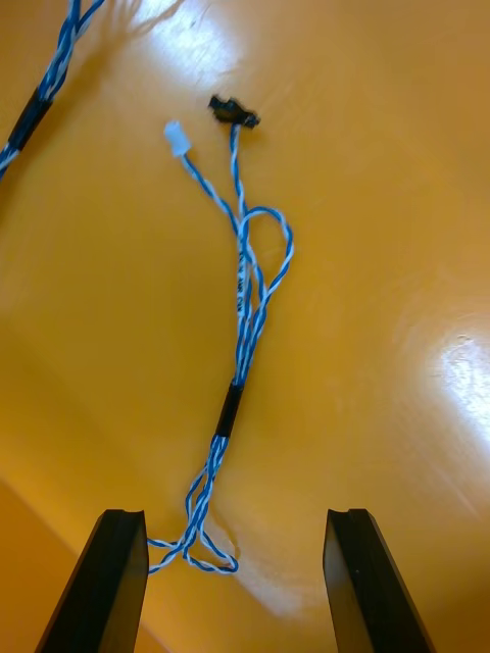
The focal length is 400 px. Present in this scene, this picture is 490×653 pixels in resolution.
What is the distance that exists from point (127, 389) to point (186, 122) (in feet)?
0.298

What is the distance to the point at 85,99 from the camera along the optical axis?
0.125m

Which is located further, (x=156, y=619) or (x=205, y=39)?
(x=156, y=619)

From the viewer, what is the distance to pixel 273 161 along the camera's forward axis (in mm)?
123

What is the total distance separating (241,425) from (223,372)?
0.067 ft

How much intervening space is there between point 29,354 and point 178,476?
0.070 metres

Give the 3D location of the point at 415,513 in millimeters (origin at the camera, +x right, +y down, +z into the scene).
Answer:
(64, 67, 142)

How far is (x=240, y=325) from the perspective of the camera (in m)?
0.134

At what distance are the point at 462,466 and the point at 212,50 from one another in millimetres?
156

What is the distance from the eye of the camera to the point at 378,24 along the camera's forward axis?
4.44 inches

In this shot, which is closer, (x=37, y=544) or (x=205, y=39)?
(x=205, y=39)

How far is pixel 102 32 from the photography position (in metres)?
0.120

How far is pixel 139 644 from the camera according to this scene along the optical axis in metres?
0.159

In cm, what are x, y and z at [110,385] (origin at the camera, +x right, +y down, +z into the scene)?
(-4.5, 2.1, 14.4)

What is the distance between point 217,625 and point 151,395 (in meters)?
0.101

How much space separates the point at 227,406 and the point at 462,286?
0.279ft

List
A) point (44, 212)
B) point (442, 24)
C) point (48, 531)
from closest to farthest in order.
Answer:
point (442, 24), point (44, 212), point (48, 531)

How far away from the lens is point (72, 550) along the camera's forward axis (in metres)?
0.161

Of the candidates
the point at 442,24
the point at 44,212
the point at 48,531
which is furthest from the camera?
the point at 48,531

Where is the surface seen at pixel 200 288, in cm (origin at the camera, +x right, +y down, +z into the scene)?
(-1.2, -1.3, 13.3)

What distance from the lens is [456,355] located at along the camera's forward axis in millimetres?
129

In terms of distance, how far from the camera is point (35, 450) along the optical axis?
0.503 feet
